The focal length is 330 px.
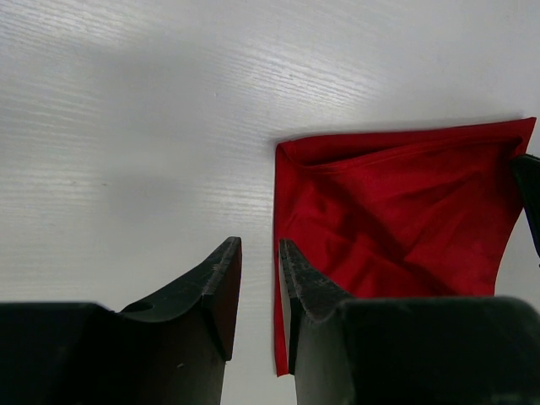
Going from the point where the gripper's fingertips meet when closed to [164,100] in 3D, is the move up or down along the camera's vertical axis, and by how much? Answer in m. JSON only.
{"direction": "up", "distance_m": 0.078}

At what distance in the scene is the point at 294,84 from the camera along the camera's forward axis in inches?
8.41

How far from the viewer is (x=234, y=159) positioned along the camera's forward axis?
219 mm

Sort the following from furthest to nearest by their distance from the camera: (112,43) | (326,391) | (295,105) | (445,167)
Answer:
(445,167)
(295,105)
(112,43)
(326,391)

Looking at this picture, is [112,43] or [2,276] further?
[2,276]

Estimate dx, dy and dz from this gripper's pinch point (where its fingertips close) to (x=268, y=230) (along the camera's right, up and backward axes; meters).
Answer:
(0.003, -0.001, -0.100)

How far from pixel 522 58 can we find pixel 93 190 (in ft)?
1.131

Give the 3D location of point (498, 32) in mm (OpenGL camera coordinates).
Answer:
(176, 136, -254)

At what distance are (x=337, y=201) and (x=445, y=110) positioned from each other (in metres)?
0.116

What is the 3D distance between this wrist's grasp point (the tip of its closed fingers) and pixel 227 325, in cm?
4.3

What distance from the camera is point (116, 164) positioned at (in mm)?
194

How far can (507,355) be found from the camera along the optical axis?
31 mm

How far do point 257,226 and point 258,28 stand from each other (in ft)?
0.427

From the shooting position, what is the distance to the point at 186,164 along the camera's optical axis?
209 millimetres

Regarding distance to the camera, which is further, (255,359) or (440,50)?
(255,359)

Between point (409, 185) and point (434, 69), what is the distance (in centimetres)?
9.0

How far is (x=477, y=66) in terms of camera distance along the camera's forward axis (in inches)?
10.20

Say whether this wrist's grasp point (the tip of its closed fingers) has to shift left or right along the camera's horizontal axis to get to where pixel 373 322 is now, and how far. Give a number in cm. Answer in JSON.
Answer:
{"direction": "right", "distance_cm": 1.6}

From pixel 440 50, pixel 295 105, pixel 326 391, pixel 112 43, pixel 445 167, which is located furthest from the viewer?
pixel 445 167

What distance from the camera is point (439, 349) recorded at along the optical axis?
1.23 inches

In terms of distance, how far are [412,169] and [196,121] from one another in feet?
0.576

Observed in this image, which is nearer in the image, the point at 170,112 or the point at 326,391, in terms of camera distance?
the point at 326,391

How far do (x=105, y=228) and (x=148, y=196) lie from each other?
3.3 centimetres

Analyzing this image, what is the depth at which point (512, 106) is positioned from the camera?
0.290m

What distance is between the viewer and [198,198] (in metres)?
0.220

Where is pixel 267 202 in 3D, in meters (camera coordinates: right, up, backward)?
(-0.004, 0.003, -0.240)

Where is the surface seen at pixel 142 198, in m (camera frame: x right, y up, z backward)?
(-0.082, 0.005, -0.207)
